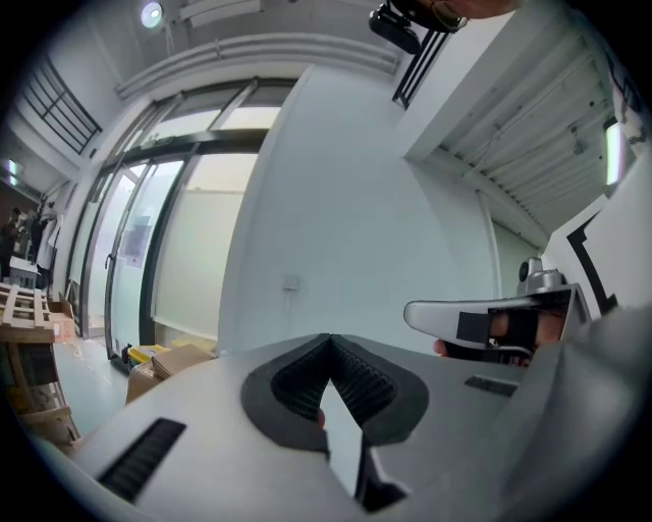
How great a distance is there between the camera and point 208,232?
1.082m

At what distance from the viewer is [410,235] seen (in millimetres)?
999

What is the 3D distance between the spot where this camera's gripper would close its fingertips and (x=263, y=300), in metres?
0.754

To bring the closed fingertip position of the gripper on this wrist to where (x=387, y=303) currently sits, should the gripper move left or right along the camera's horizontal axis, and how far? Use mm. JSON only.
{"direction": "right", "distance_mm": 349}

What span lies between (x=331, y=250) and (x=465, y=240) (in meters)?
1.268

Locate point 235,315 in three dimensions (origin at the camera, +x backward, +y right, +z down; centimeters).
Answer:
(-71.3, -48.2, 29.5)

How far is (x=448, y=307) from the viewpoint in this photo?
3.84 inches

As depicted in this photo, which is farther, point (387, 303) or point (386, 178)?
point (386, 178)

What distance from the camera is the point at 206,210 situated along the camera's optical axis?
111.6cm

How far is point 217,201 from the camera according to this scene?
1148 millimetres

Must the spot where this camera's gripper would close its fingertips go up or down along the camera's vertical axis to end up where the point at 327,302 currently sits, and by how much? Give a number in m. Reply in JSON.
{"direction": "down", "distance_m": 0.178}

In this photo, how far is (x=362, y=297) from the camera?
2.780 feet

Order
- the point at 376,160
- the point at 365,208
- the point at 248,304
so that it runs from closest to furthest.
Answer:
the point at 248,304 → the point at 365,208 → the point at 376,160

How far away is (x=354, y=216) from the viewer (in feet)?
3.106

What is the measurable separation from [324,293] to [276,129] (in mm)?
1314

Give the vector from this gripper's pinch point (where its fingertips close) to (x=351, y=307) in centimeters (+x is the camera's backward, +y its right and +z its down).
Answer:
(-71.5, 12.7, 21.2)

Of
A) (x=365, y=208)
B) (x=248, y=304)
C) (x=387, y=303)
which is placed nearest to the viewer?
(x=248, y=304)

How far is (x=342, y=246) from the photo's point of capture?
894mm

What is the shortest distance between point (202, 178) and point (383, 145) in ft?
5.799

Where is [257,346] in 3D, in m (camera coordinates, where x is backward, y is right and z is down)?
(-0.702, -0.368, 0.454)

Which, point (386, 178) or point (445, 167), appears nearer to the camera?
point (386, 178)

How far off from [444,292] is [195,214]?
7.034ft

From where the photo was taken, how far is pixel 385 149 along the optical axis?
45.32 inches

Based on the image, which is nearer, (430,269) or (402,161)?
(430,269)

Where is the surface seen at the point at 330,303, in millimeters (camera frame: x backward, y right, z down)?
(-813, 16, 237)

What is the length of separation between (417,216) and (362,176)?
0.510 metres

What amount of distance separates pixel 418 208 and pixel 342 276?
0.822 m
